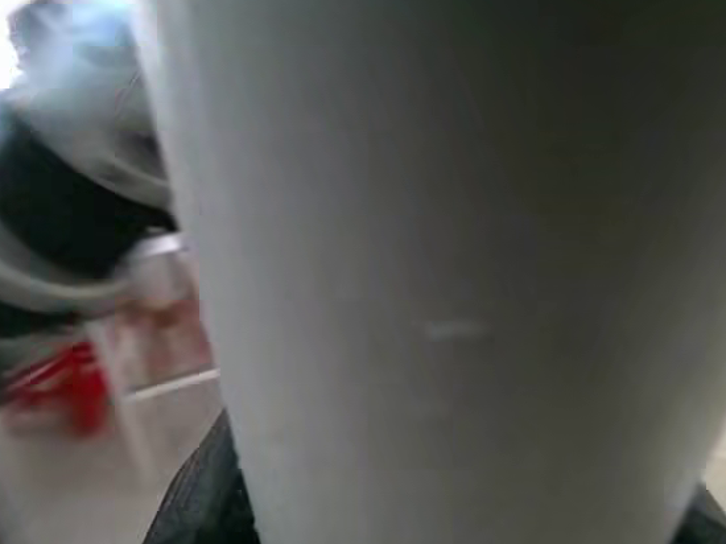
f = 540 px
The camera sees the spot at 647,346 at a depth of 52 millimeters.
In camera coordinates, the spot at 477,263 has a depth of 49 millimeters.
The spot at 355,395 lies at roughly 57 millimeters from the camera.
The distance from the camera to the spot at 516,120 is 43 millimeters.
